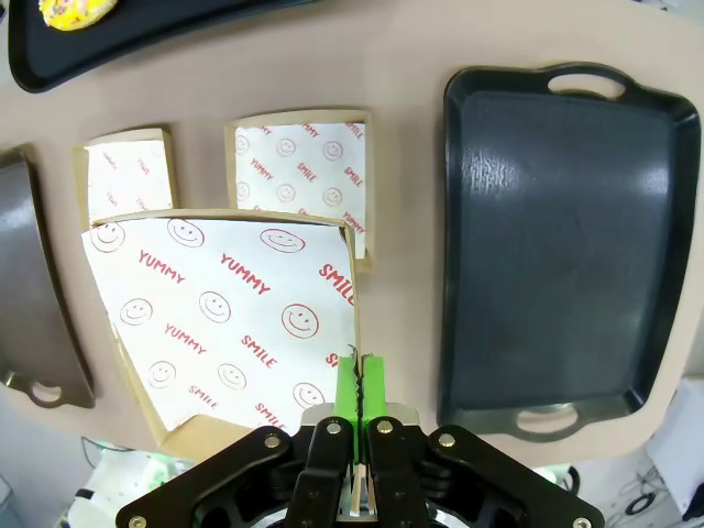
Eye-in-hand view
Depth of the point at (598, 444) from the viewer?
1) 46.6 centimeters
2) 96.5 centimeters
1
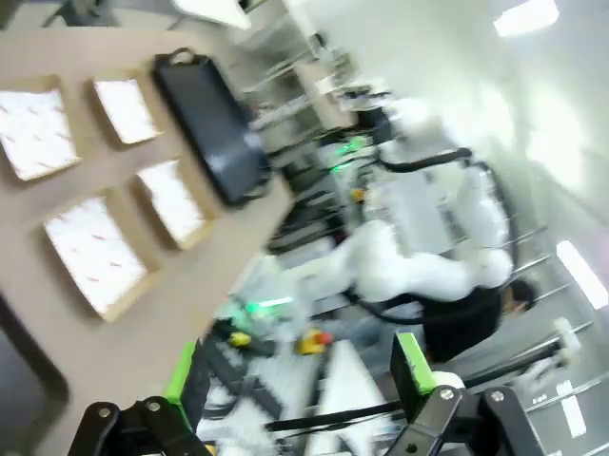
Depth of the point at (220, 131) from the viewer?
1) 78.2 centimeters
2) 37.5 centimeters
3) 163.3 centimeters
1
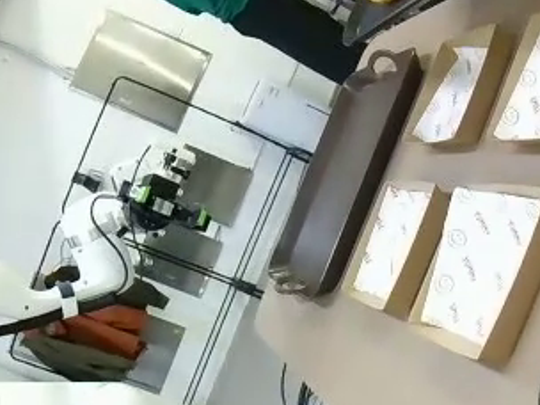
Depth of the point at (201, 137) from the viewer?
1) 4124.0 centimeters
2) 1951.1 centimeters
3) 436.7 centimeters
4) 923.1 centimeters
3
